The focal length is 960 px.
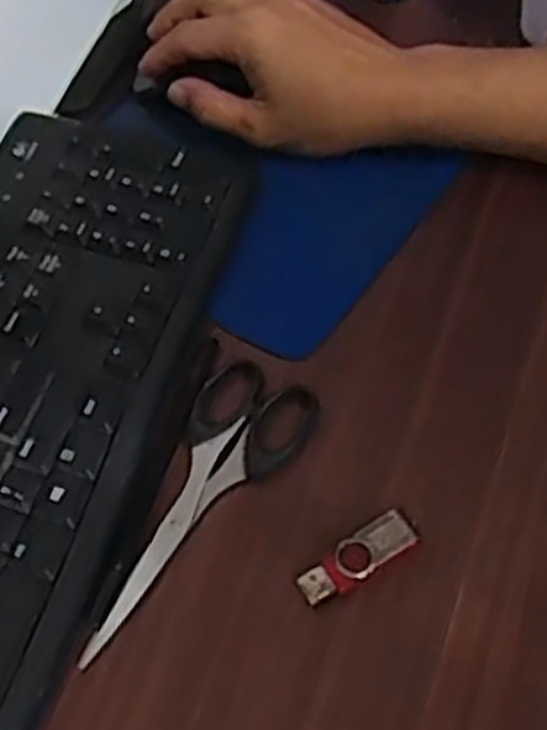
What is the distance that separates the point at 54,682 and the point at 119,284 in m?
0.191

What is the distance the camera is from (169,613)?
0.408 meters

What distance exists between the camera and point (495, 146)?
1.624 ft

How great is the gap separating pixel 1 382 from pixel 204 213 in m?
0.138

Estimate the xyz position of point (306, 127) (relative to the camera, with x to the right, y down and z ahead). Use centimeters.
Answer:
(1.8, -12.6, 50.8)

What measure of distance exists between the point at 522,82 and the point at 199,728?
13.28 inches

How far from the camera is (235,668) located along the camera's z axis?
1.294 feet

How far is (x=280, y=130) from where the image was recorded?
1.681 feet

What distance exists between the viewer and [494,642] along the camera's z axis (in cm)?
37.7

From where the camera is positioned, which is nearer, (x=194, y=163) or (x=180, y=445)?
(x=180, y=445)

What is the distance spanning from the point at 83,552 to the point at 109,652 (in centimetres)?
4.3

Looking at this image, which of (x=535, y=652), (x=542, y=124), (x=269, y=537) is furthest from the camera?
(x=542, y=124)

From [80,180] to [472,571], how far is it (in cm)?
28.7

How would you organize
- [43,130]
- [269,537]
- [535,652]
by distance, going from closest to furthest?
[535,652]
[269,537]
[43,130]

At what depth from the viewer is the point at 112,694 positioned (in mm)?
398

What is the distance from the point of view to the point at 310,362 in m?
0.466

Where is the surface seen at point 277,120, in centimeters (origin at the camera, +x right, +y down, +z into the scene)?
(0.2, -13.0, 51.0)

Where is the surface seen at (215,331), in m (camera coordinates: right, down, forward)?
(-0.029, -0.017, 0.477)

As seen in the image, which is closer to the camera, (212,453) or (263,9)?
(212,453)

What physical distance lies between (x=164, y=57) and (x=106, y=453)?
0.236 metres

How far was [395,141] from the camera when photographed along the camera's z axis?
1.663 feet

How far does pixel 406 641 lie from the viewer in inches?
15.15

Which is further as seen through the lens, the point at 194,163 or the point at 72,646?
the point at 194,163
